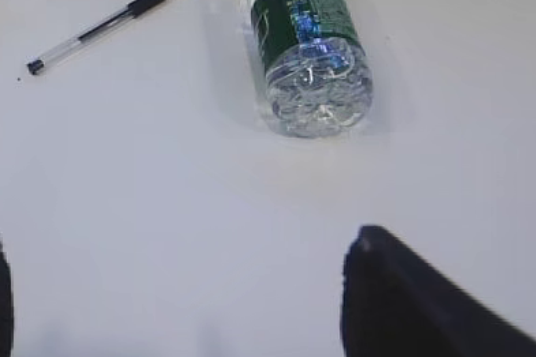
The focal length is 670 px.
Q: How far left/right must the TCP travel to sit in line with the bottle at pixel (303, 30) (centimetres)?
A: Right: 7.6cm.
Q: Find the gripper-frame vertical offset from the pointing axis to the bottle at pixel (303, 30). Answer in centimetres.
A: Down: 4.2cm.
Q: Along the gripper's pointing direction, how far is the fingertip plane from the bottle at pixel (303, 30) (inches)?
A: Approximately 10.0in.
